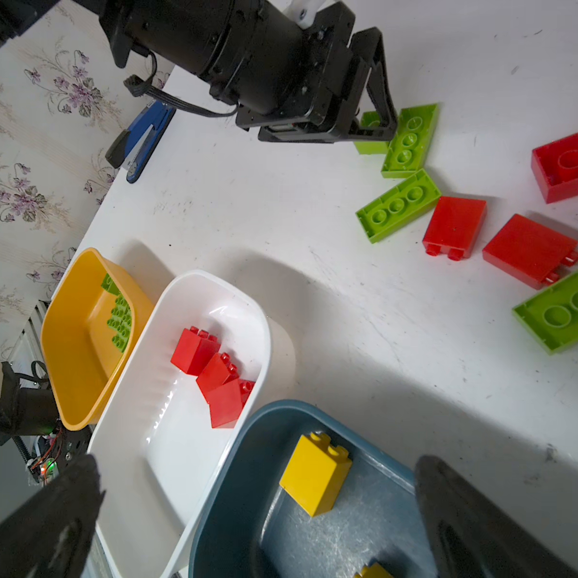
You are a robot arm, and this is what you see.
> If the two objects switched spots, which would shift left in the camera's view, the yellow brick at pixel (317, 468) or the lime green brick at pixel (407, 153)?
the lime green brick
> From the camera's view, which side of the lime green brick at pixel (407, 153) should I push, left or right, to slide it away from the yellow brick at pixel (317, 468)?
left
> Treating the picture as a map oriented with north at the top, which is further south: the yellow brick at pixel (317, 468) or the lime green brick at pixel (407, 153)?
the yellow brick
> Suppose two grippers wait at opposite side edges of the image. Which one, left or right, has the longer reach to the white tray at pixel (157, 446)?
right
